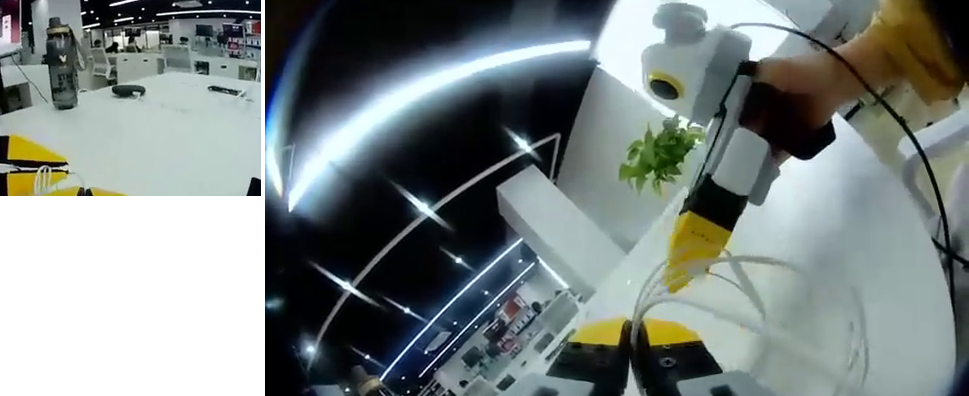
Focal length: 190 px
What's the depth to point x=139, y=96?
60 centimeters from the camera.
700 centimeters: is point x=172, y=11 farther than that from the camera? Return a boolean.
False
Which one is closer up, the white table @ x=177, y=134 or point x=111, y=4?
That would be the white table @ x=177, y=134.
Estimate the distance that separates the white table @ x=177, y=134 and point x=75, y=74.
About 31 centimeters apart.
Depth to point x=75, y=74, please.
Around 50 centimeters.
